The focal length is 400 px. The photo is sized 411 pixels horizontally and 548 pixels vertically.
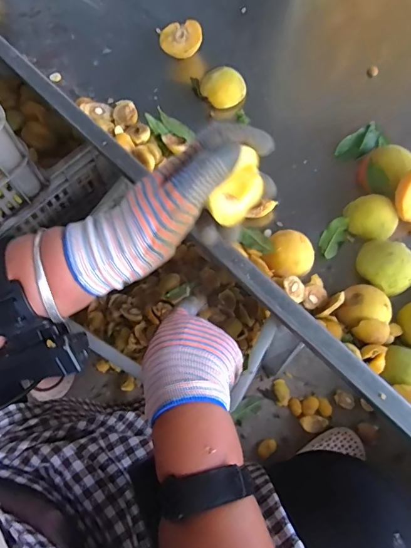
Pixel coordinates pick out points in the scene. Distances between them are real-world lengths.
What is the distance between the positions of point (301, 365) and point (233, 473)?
1.834 feet

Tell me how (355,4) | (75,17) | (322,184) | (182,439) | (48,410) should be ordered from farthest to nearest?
1. (355,4)
2. (75,17)
3. (322,184)
4. (48,410)
5. (182,439)

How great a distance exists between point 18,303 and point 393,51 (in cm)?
87.6

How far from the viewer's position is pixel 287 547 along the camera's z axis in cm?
30.6

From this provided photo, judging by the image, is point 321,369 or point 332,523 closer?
point 332,523

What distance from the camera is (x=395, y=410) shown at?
34.1 cm

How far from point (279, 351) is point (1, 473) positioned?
1.844ft

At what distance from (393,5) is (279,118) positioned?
28.6cm

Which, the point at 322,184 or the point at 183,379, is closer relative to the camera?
the point at 183,379

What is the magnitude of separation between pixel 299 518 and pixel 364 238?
301mm

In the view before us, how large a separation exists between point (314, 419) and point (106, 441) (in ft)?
1.601

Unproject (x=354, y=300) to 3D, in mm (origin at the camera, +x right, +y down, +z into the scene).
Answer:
(155, 27, 414)

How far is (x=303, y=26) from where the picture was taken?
773 millimetres

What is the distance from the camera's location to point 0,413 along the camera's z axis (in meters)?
0.396

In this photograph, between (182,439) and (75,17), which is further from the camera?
(75,17)

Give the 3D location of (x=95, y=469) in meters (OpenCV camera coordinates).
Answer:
(-0.099, 0.176, 0.359)

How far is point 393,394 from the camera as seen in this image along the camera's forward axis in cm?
34.7

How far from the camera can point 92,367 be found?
828 millimetres

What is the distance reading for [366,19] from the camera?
30.33 inches

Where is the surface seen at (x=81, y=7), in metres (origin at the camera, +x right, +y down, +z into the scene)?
(-0.208, -0.447, 0.668)

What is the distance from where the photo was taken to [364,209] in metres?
0.456

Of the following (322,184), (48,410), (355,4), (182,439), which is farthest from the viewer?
(355,4)

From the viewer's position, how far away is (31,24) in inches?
25.84
